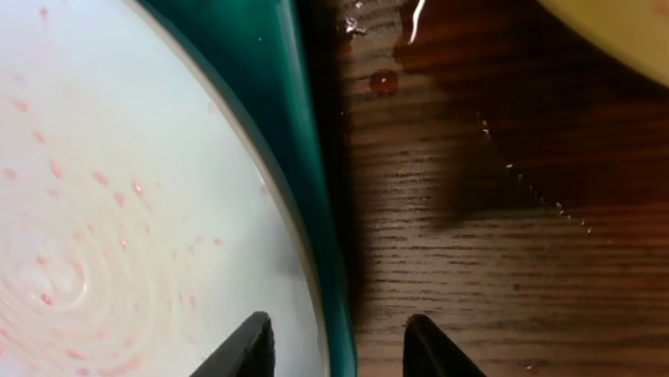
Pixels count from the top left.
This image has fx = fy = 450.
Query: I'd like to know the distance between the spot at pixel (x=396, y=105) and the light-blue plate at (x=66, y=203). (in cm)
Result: About 9.0 centimetres, straight-line.
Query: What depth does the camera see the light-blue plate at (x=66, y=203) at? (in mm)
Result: Approximately 119 millimetres.
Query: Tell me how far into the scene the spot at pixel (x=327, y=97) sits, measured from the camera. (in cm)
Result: Somewhere near 10.2 centimetres.
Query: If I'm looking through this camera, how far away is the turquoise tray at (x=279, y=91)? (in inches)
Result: Depth: 3.8 inches.
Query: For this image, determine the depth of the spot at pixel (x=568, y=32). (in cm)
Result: Roughly 8.5 centimetres.
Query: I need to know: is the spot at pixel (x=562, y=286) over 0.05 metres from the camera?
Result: Yes.
